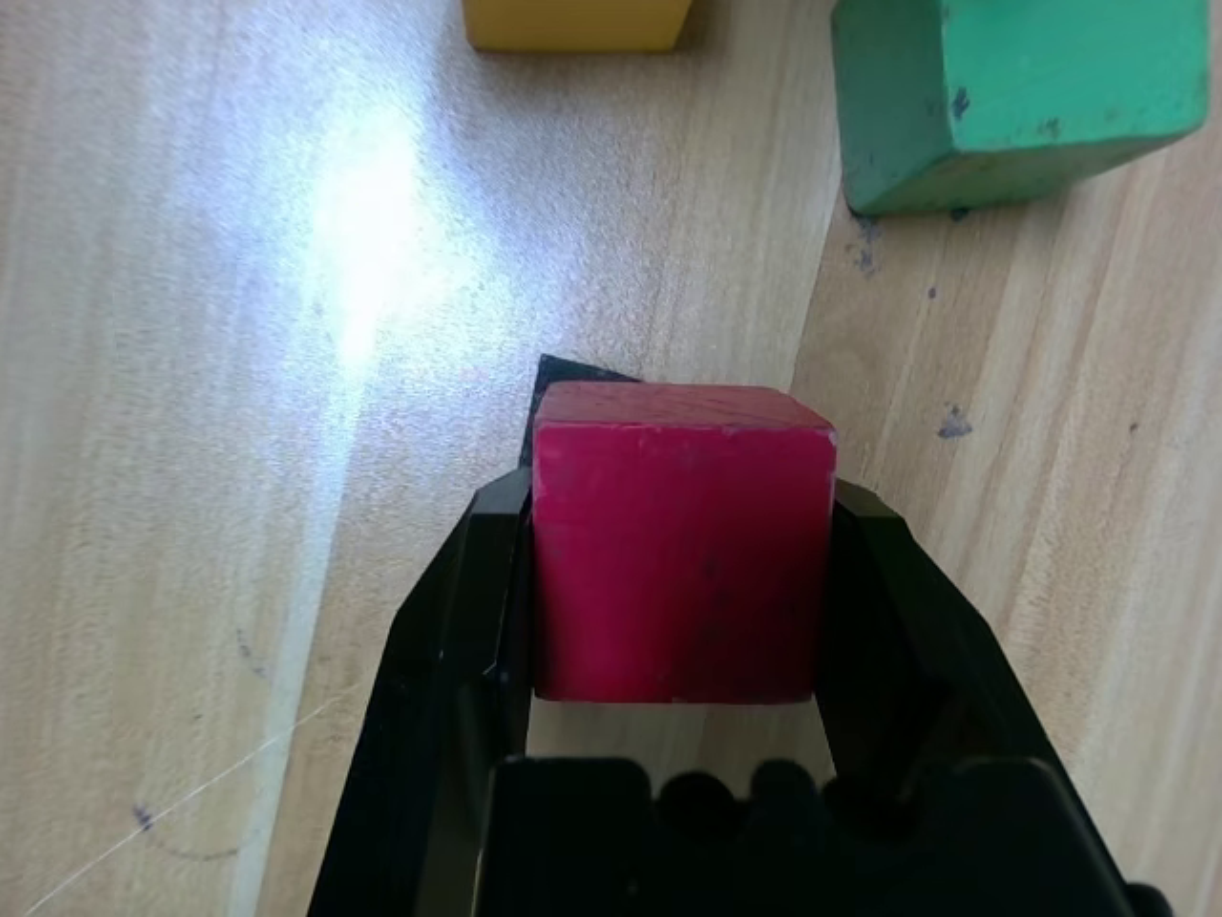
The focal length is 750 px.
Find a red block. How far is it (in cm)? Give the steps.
Location: (684, 495)
Edges: (536, 540), (828, 546)
Span in pixels = √((828 - 536)² + (546 - 540)²) = 292 px
Physical span ≈ 4.1 cm
Distance from the camera = focal length · physical span / span in pixels = 750 · 4.1 / 292 = 10.5 cm
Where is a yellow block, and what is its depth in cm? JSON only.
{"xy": [562, 33], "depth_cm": 13.8}
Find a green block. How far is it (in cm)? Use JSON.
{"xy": [978, 104], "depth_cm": 11.4}
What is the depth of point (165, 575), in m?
0.145
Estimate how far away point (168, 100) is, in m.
0.140
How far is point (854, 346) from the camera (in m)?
0.152
